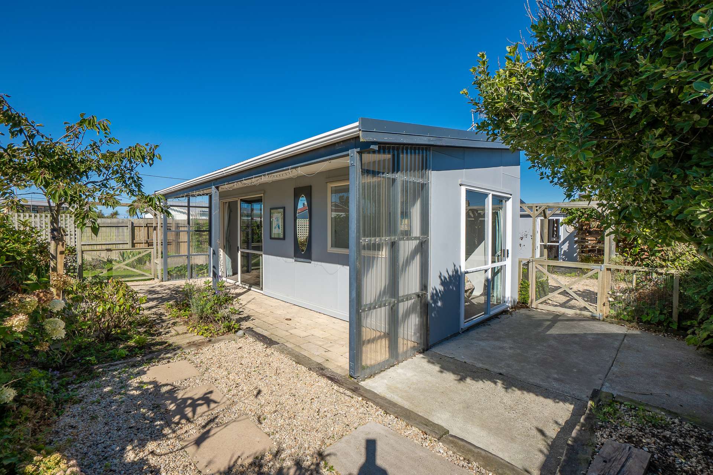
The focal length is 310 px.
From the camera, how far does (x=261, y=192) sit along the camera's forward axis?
23.8 feet

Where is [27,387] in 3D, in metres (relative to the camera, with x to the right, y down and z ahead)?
(-2.89, 1.32, 2.71)

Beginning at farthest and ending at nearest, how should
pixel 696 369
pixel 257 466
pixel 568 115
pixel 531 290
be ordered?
pixel 531 290 → pixel 696 369 → pixel 257 466 → pixel 568 115

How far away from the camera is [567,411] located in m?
2.81

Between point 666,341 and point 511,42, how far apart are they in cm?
498

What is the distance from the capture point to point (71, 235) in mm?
8219

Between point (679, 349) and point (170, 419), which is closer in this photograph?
point (170, 419)

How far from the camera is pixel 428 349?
4.18 m

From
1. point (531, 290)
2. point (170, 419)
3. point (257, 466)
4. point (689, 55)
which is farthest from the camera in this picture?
point (531, 290)

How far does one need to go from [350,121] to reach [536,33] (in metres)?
1.65

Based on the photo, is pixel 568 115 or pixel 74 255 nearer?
pixel 568 115

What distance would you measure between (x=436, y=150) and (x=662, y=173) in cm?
297

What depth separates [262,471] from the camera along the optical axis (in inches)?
81.5

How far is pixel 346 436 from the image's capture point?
2.44 meters

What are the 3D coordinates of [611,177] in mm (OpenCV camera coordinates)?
(1371, -324, 1654)

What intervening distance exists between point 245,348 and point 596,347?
16.0 ft

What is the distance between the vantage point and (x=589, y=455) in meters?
2.06

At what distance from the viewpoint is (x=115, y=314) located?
4.35 m

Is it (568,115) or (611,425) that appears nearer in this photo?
(568,115)

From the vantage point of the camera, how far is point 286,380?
332 centimetres

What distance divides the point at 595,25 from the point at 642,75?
1.97 ft

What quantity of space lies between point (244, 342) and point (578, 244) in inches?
450

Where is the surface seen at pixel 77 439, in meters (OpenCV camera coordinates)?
(-2.08, 1.51, 2.30)
